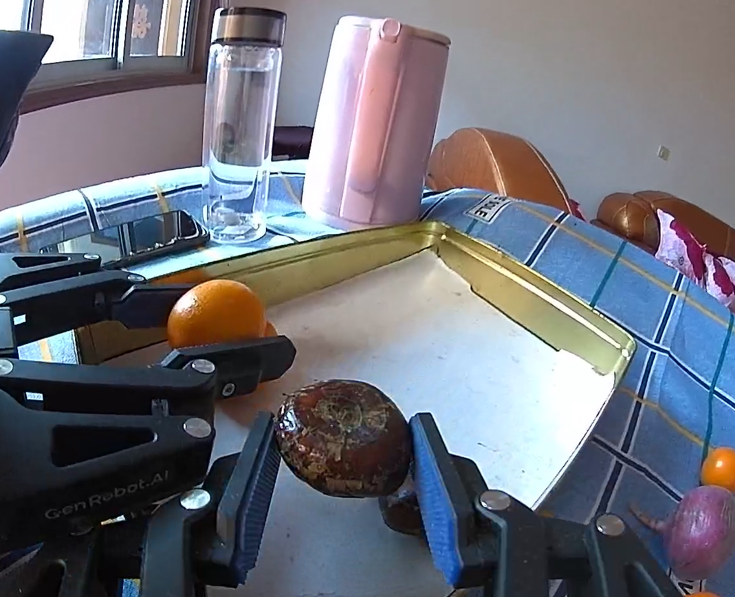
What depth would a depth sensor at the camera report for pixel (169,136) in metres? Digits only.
1.59

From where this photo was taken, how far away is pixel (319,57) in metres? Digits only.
2.08

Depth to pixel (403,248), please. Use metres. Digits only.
0.32

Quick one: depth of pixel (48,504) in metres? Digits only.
0.05

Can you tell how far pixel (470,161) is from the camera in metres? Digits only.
1.43

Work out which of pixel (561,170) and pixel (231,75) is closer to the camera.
pixel (231,75)

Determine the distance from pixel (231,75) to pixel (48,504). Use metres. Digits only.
0.32

